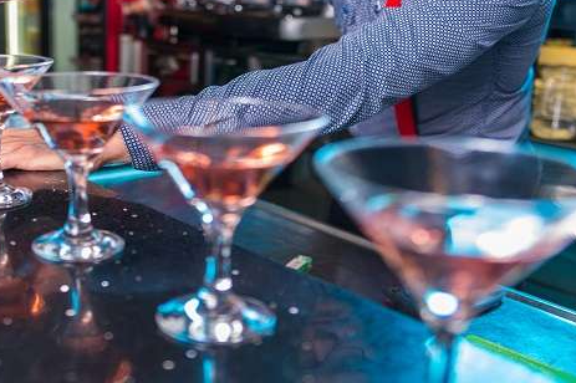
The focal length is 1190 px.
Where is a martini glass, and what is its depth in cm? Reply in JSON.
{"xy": [220, 195], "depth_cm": 96.8}
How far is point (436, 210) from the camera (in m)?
0.89
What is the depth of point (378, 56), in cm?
129.4
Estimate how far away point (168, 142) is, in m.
0.97
